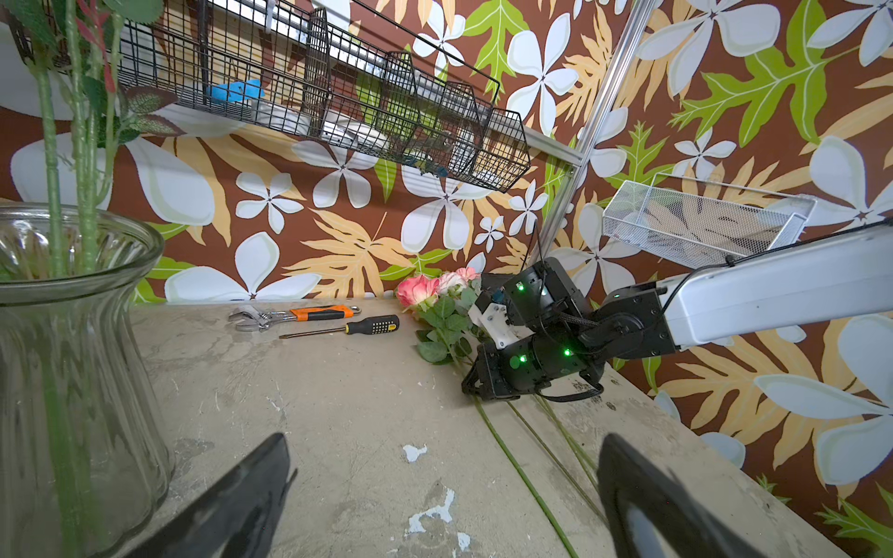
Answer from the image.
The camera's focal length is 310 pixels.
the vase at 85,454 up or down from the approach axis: down
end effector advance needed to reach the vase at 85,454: 66 millimeters
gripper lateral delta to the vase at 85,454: 227 millimeters left
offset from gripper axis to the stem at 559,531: 127 millimeters right, then 302 millimeters down
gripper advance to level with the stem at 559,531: 125 millimeters
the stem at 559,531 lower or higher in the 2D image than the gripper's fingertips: lower
